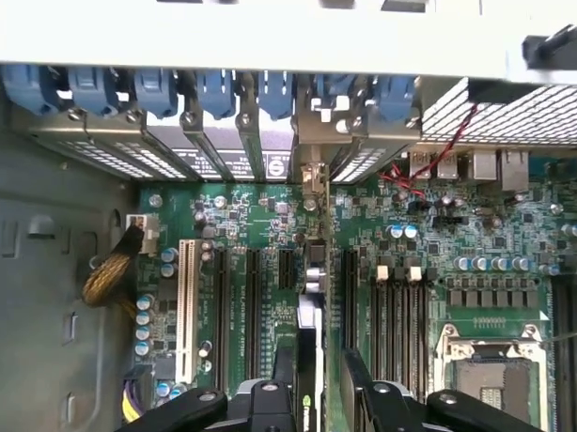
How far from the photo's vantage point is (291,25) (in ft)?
0.311

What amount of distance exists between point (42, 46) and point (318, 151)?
3.78 inches

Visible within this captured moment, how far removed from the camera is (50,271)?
159 millimetres

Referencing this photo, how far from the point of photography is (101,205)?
8.07 inches

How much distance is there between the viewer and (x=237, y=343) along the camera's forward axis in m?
0.235

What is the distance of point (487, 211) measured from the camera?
0.246 m

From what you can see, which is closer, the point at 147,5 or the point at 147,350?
the point at 147,5

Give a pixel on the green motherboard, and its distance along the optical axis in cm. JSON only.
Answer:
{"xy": [265, 216], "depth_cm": 24.4}

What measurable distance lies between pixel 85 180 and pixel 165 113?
84 millimetres

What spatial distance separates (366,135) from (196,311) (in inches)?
6.20

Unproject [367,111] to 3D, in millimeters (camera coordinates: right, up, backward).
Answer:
(29, 38, -135)

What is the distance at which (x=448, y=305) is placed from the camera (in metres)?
0.242

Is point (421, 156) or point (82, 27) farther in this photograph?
point (421, 156)

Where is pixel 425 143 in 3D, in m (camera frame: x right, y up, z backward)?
(0.080, 0.043, -0.215)

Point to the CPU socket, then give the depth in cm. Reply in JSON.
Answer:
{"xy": [494, 366], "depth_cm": 23.9}

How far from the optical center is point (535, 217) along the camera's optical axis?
0.250 m

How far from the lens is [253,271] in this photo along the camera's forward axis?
23.8cm

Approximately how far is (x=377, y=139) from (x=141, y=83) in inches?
3.32

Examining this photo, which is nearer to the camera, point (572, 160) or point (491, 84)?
point (491, 84)

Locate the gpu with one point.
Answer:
[313, 304]
